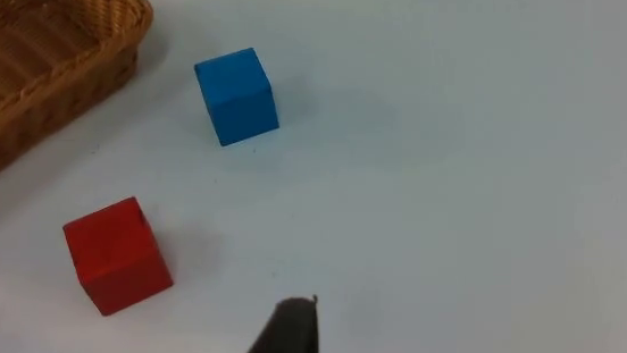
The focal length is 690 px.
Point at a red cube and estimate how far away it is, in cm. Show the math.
Pixel: (122, 269)
Endpoints: (97, 211), (135, 302)
Size in the image = sqrt((135 - 97)^2 + (302 - 211)^2) = 99 px
Physical size: about 6.6 cm
Depth = focal length * physical size / size in the image = 690 * 6.6 / 99 = 46.0 cm
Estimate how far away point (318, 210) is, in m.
0.51
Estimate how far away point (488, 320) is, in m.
0.45
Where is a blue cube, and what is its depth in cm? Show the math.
Pixel: (235, 85)
Endpoints: (225, 56), (251, 136)
Size in the image = sqrt((251 - 225)^2 + (136 - 56)^2) = 84 px
Physical size: about 6.6 cm
Depth = focal length * physical size / size in the image = 690 * 6.6 / 84 = 54.2 cm
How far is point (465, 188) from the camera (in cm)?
51.5
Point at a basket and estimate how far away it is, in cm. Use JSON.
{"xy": [66, 25], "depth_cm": 63.4}
